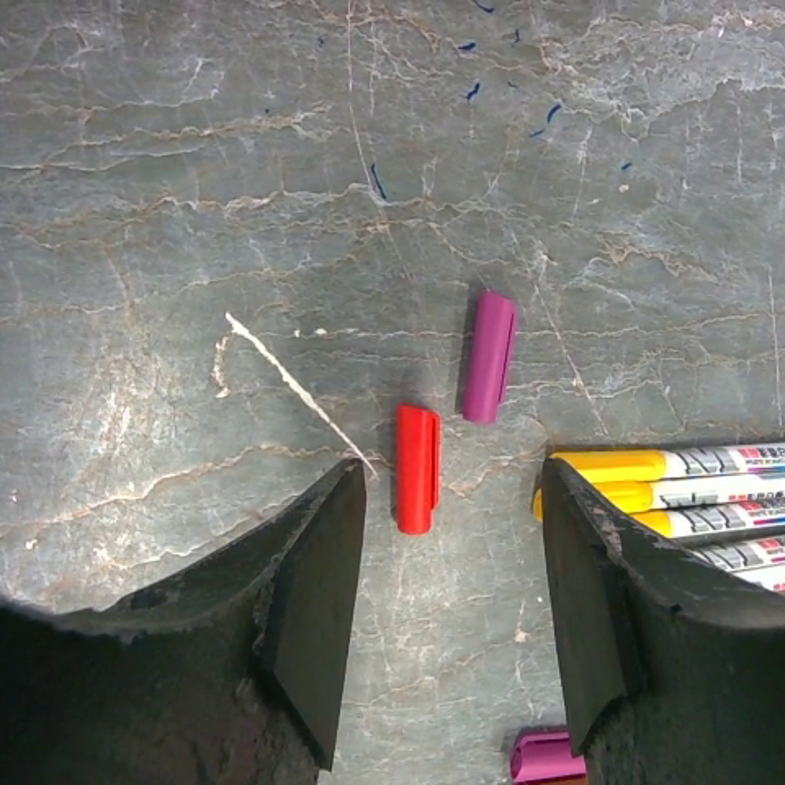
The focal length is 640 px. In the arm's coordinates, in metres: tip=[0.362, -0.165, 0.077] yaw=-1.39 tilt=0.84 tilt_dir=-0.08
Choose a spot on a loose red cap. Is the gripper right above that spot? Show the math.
Loose red cap: at (416, 468)
Where the gripper would land: (408, 442)
Offset right in the image ≈ 0.002 m
Offset up in the image ≈ -0.009 m
Image right, in the arm's axes = (cos(yaw), sin(yaw)) = (cos(-1.39), sin(-1.39)) = (0.180, -0.984)
Image up, in the arm's axes = (-sin(yaw), cos(yaw)) = (0.984, 0.180)
Move = offset right × image right + offset up × image up = 0.002 × (0.180, -0.984) + (-0.009) × (0.984, 0.180) = (-0.008, -0.004) m
Target = tip + move = (0.362, -0.165) + (-0.008, -0.004) = (0.354, -0.169) m
Distance to move = √((-0.008)² + (-0.004)²) = 0.009 m
Lined up (within 0.02 m)? 0.009 < 0.02, so yes
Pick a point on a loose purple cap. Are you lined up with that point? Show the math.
Loose purple cap: at (488, 336)
Where the gripper would land: (408, 442)
Offset right in the image ≈ 0.026 m
Offset up in the image ≈ 0.033 m
Image right, in the arm's axes = (cos(yaw), sin(yaw)) = (cos(-1.39), sin(-1.39)) = (0.180, -0.984)
Image up, in the arm's axes = (-sin(yaw), cos(yaw)) = (0.984, 0.180)
Move = offset right × image right + offset up × image up = 0.026 × (0.180, -0.984) + 0.033 × (0.984, 0.180) = (0.037, -0.020) m
Target = tip + move = (0.362, -0.165) + (0.037, -0.020) = (0.399, -0.185) m
Distance to move = √(0.037² + (-0.020)²) = 0.042 m
Lined up (within 0.02 m)? 0.042 ≥ 0.02, so no
